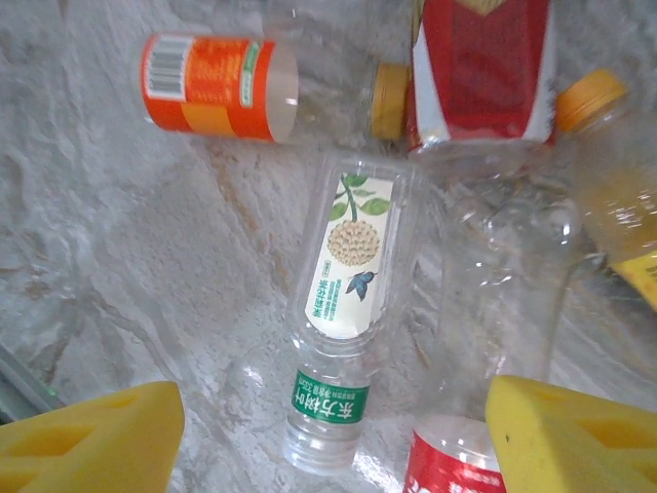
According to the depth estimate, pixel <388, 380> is two hundred thirty-eight millimetres from the camera.
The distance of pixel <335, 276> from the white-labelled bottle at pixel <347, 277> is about six millimetres.
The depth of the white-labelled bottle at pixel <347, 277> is one hundred eighty-eight millimetres.
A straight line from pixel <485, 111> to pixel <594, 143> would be sixty-two millimetres long.
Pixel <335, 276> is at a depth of one hundred ninety millimetres.
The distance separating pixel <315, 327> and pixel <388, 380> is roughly seventy-four millimetres.
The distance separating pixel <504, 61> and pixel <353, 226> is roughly ninety-seven millimetres.
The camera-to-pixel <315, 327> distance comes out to one hundred ninety-one millimetres.
